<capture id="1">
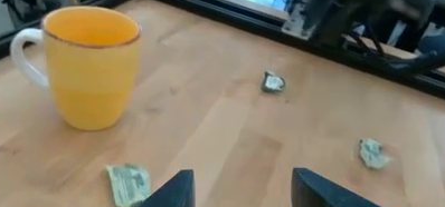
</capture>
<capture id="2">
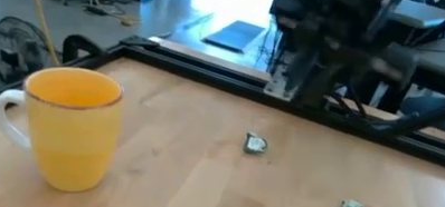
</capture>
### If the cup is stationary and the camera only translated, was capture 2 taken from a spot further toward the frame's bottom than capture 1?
No

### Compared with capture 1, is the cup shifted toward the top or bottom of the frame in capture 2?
Bottom

